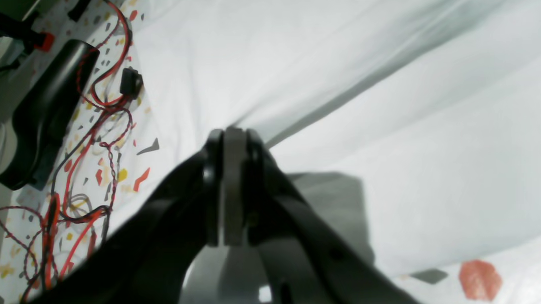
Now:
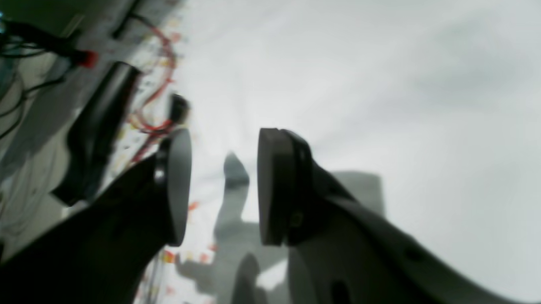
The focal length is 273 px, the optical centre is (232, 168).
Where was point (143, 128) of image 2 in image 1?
[97, 106]
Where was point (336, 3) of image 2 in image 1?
out of view
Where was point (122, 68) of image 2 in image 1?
[77, 47]
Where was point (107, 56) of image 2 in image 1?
[64, 37]
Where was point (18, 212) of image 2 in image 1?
out of view
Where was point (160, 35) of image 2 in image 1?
[118, 13]
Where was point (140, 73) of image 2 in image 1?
[97, 53]
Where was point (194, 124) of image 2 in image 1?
[145, 98]
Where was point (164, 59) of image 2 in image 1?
[121, 37]
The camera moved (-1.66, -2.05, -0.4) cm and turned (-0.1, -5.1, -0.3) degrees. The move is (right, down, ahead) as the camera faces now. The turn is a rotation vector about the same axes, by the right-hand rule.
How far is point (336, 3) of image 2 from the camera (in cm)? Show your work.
Same point in image 1: out of view, so can't triangulate
Estimated depth ~ 17.4 cm
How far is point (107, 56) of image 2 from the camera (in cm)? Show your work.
Same point in image 1: (64, 37)
Lens distortion: small
Without the rotation = (64, 37) rotated by (0.1, 5.1, 0.3) degrees = (96, 42)
Parallax in y = 42 - 56 = -14 px
Pixels from centre = 42 - 168 = -126 px
Depth = (focal length * move down - pixels from centre * move ahead) / parallax = (273 * (-2.05) - (-126) * (-0.4)) / (-14) = (-559.65 - 50.4) / (-14) = -610.05 / (-14) = 43.6 cm
